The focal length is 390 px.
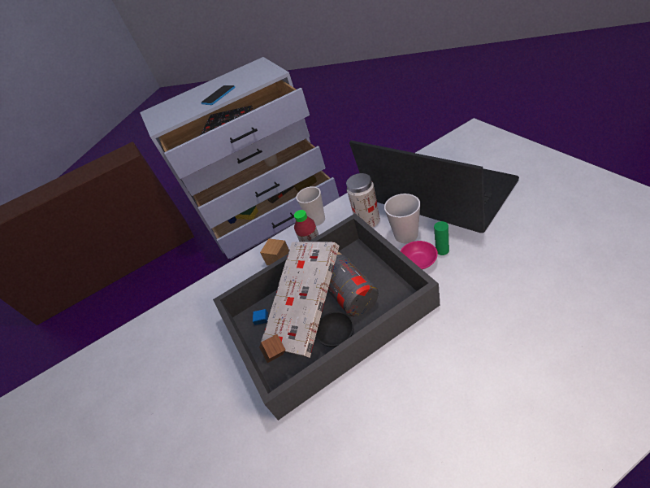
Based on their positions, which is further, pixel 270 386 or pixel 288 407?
pixel 270 386

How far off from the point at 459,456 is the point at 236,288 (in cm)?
55.8

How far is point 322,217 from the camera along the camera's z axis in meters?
1.095

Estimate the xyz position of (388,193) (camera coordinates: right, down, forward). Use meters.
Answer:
(0.168, -0.134, 1.041)

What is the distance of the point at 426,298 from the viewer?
0.789 m

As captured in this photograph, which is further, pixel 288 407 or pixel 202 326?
pixel 202 326

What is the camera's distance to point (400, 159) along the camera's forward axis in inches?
35.66

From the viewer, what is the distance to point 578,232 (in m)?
0.877

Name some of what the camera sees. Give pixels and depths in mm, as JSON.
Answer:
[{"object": "cup", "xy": [404, 224], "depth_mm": 922}, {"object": "jar", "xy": [352, 287], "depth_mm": 814}, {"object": "bowl", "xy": [421, 253], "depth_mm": 940}, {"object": "cube", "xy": [272, 348], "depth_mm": 751}]

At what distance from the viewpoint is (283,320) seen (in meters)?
0.805

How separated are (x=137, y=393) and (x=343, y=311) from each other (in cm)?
48.6

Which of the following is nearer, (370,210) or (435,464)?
(435,464)

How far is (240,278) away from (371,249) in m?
0.353

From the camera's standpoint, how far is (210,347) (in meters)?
0.904

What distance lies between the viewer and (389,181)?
99.9 centimetres

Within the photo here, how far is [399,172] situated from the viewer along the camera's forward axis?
3.106 feet

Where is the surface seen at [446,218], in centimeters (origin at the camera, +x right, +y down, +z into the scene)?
(30.1, -6.3, 97.6)

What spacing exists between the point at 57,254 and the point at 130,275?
354 mm
